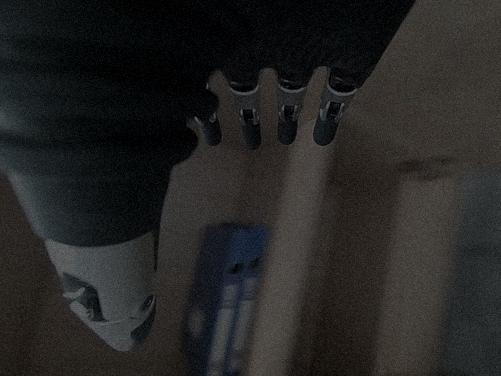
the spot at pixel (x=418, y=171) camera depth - 56.9 cm
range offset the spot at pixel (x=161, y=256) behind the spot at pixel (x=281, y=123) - 37.9 cm
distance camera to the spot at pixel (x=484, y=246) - 50.4 cm
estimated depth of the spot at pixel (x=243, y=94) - 12.4 cm
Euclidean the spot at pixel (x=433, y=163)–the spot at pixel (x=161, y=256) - 63.1 cm
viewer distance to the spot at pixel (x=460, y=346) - 49.8 cm
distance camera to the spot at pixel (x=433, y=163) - 52.8 cm
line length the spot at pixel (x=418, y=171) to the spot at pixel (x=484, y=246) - 20.1 cm
